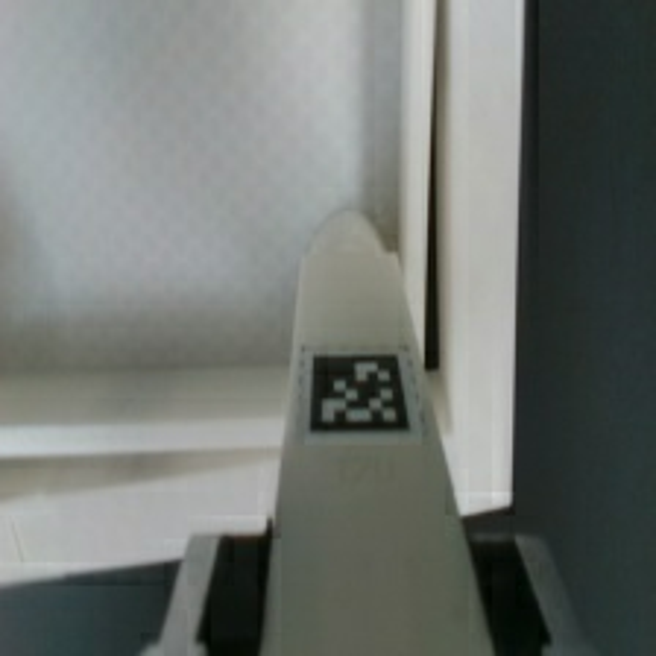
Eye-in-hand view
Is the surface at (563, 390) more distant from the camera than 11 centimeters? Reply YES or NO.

YES

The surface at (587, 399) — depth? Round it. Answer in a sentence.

The photo places the surface at (587, 399) at a depth of 19 centimeters.

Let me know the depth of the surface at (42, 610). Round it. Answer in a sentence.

From where the picture was taken, the surface at (42, 610) is about 22 centimeters away.

